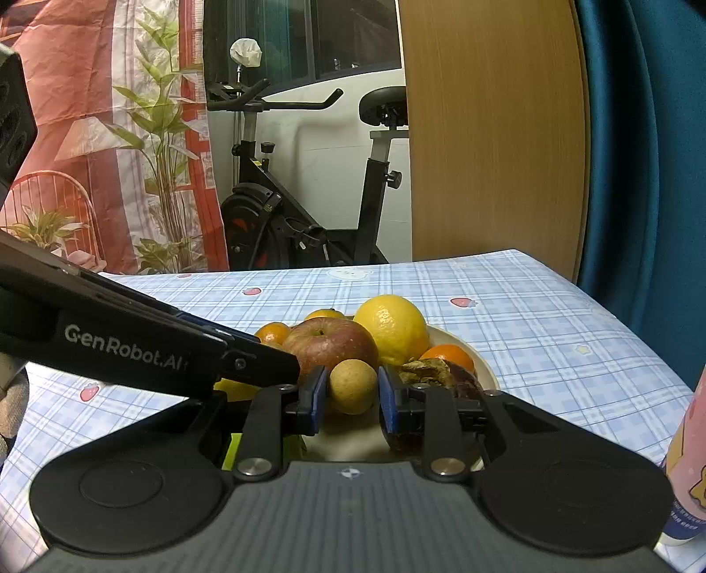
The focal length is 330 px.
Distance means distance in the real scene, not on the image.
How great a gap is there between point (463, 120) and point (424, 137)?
76 mm

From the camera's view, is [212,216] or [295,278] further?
[212,216]

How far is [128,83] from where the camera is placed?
27.78 inches

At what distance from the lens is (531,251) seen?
508 millimetres

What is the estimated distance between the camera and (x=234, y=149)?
1.18m

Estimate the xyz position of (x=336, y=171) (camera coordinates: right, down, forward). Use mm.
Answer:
(-65, -497, 1253)

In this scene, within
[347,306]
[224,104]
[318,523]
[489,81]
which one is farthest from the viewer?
[224,104]

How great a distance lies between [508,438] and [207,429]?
0.222ft

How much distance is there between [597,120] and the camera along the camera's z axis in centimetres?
37.0

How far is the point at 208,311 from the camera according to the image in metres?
0.37

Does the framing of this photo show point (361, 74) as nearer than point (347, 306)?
No

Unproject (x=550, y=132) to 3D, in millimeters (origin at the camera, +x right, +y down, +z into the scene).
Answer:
(324, -268, 423)

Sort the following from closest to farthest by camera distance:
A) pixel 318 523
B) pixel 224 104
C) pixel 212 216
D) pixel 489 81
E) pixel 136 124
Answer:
1. pixel 318 523
2. pixel 489 81
3. pixel 136 124
4. pixel 224 104
5. pixel 212 216

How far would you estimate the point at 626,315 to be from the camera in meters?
0.38

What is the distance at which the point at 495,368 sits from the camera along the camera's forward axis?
0.797 feet

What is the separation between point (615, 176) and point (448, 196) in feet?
0.98

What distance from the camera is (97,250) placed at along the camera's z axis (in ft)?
2.55

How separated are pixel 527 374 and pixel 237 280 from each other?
0.39 m

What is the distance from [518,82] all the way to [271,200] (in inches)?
36.92

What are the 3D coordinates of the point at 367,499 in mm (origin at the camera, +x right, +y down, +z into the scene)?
(3, 34, 48)

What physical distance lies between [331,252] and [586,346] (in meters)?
0.85

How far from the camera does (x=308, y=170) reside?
50.89 inches

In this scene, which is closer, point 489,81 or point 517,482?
point 517,482
